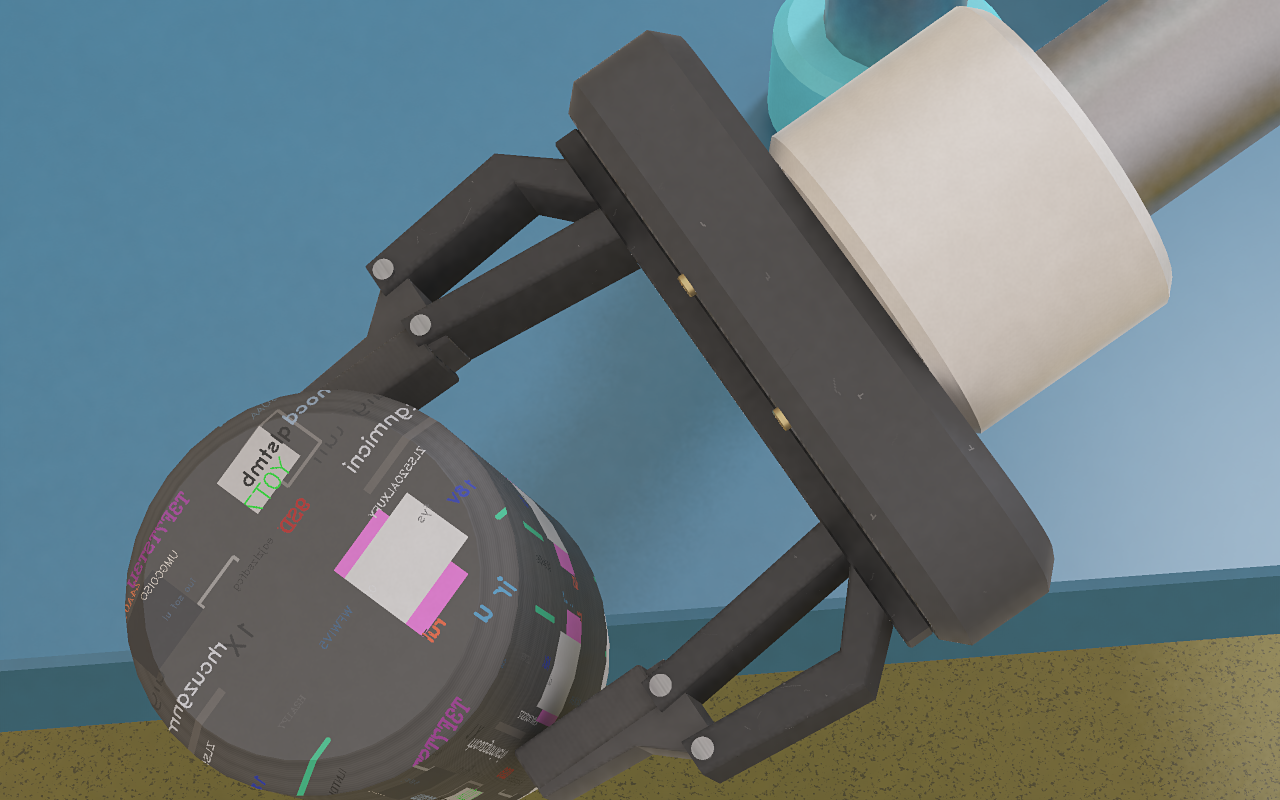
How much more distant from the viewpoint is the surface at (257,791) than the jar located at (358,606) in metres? 1.016 m
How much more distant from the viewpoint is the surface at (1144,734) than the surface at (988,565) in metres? 1.048 m
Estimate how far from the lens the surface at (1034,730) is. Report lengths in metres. 1.530 m
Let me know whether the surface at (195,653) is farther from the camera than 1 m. nope
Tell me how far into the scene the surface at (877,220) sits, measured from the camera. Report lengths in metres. 0.485 m
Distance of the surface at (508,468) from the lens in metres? 0.678 m
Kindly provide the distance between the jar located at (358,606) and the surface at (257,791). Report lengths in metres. 1.048 m
